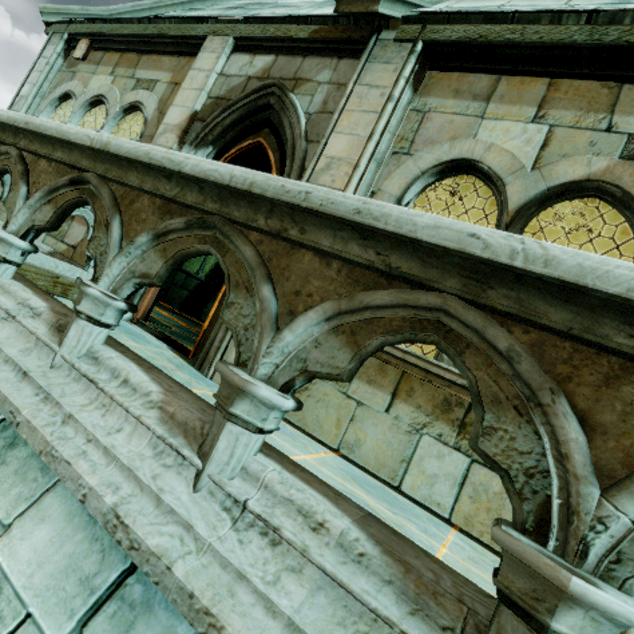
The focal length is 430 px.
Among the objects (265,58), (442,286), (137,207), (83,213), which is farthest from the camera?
(265,58)

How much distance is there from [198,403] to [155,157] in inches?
44.2

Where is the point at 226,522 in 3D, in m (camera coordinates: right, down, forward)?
(-0.30, 0.65, 1.41)

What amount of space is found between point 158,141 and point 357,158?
9.53ft

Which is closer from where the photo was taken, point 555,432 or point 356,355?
point 555,432

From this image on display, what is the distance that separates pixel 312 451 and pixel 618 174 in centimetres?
319

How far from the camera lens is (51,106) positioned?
7.13 metres

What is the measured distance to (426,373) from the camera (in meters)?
3.55

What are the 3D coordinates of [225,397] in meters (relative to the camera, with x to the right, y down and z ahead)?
(-0.33, 0.28, 1.53)

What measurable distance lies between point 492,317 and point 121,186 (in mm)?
1871

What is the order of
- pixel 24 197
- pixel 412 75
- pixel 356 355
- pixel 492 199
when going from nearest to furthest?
pixel 356 355
pixel 24 197
pixel 492 199
pixel 412 75

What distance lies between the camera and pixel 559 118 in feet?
12.1

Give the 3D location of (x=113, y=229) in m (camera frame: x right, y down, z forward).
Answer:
(-1.01, -0.43, 2.00)

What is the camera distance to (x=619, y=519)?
3.53 ft

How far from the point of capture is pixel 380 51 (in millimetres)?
4367

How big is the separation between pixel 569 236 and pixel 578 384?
16.6 meters

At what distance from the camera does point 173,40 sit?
595cm

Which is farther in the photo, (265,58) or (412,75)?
(265,58)

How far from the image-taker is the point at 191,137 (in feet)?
17.0

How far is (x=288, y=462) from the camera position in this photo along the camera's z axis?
5.53 ft

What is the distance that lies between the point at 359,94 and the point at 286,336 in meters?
3.76

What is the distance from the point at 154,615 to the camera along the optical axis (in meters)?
1.19

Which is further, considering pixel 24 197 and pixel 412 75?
pixel 412 75
